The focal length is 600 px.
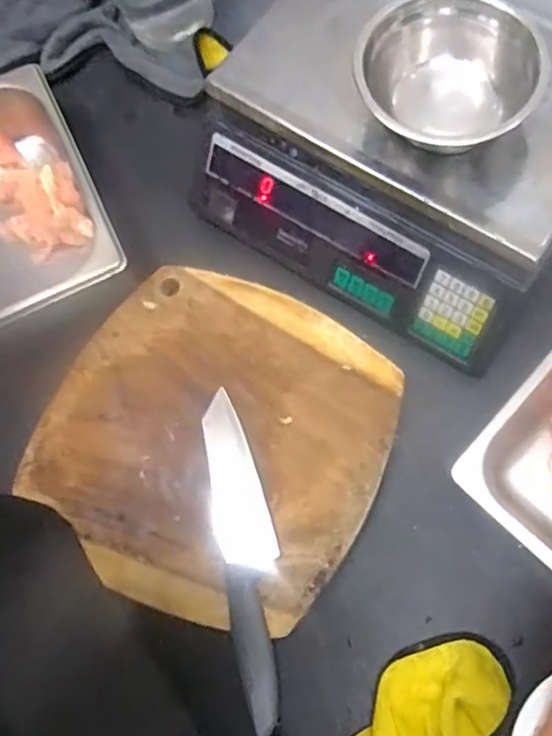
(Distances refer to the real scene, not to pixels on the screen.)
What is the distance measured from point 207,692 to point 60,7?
28.95 inches

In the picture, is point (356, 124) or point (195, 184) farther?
point (195, 184)

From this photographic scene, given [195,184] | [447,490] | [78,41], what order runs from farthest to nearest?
[78,41] > [195,184] > [447,490]

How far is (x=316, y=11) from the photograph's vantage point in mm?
558

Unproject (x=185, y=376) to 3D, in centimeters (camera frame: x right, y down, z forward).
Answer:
(-7.4, 0.7, 58.2)

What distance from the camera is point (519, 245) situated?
457 millimetres

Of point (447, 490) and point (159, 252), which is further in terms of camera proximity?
point (159, 252)

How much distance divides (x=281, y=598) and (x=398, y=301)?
27.7 centimetres

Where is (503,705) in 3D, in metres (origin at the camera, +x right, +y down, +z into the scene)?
(0.183, 0.271, 0.454)

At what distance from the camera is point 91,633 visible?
0.28 meters

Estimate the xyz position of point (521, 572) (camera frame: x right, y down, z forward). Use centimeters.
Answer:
(20.9, 17.5, 47.8)

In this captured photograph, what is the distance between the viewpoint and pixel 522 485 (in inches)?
19.55

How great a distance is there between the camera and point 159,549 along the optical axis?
1.773 feet

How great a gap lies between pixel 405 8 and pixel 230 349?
12.96 inches

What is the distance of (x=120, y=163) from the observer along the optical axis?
2.306 ft

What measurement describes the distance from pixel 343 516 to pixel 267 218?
289 millimetres

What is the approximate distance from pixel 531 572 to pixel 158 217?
0.51m

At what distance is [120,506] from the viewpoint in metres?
0.56

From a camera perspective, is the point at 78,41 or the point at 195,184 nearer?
the point at 195,184

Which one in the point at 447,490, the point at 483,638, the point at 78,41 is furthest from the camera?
the point at 78,41

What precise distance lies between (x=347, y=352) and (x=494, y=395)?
0.471ft

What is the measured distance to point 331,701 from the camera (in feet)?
1.61

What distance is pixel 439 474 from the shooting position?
0.53 m
